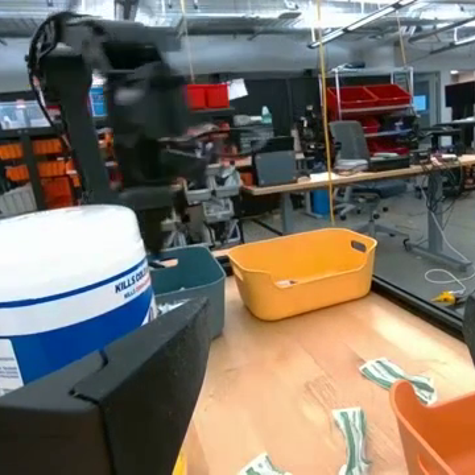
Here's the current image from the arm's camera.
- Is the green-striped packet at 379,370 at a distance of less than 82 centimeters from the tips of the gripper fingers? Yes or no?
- yes
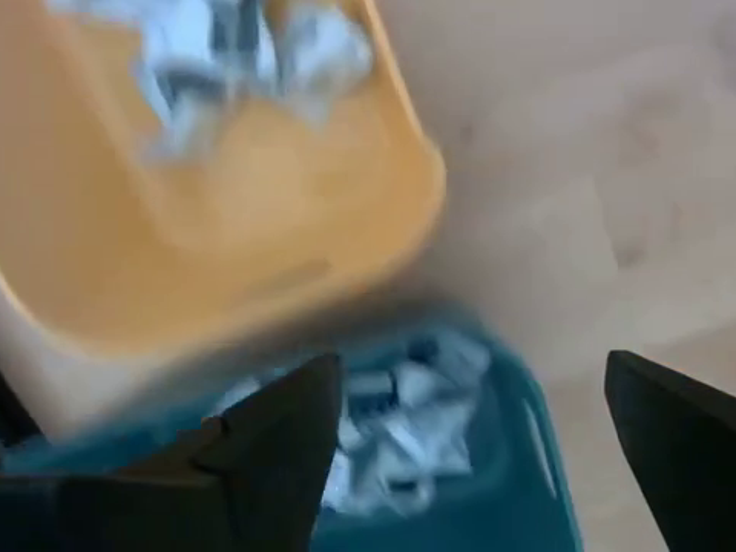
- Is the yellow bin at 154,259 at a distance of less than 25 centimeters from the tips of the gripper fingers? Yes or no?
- yes
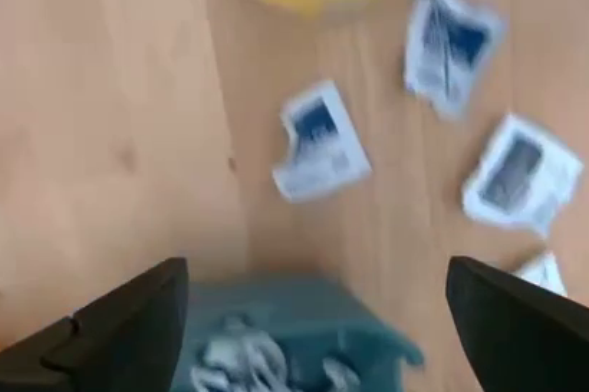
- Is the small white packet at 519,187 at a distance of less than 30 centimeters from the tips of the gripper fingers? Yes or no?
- yes
